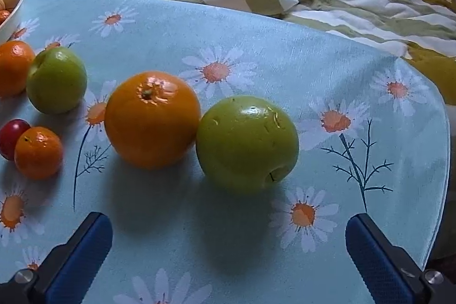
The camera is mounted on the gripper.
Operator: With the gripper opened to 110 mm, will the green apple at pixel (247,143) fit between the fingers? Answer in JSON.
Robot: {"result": true}
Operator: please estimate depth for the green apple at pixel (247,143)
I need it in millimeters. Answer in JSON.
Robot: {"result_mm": 130}
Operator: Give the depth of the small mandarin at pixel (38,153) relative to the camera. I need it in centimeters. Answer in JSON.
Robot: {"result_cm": 15.2}
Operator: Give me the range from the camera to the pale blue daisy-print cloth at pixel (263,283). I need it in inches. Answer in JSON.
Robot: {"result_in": 5.3}
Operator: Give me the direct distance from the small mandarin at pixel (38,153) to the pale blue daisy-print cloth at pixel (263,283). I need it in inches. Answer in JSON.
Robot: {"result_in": 6.1}
